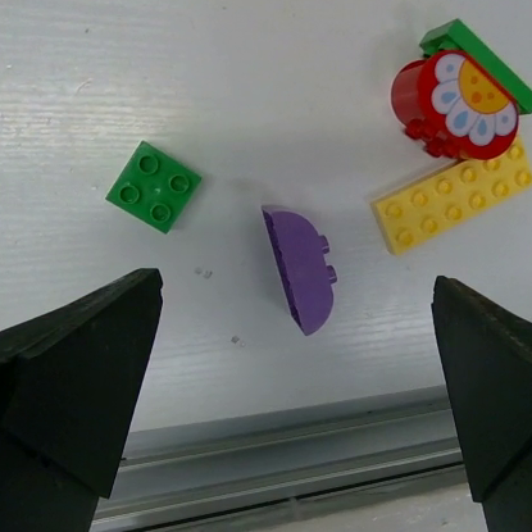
Prompt: Work out the camera-relative left/right, up/down and forward/back move that takes the green plate at (499, 71) to the spot where the flat yellow plate at (455, 194) is.
Response: left by 1.4 centimetres, down by 6.0 centimetres, forward by 2.8 centimetres

Prompt: Moving the gripper left: does that take it toward the green square brick at (154, 185)?
Response: yes

Prompt: in the picture, is the green plate at (499, 71) down or up relative to the green square brick at (154, 185)?
Response: up

